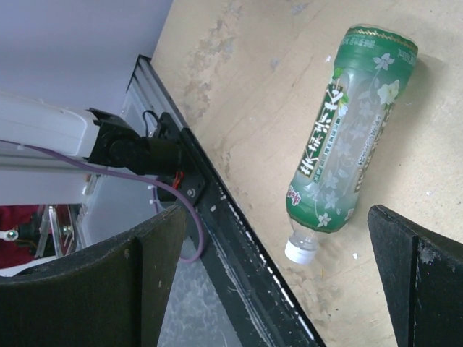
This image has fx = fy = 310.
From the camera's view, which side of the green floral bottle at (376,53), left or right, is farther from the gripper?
right
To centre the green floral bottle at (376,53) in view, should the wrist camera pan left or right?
right
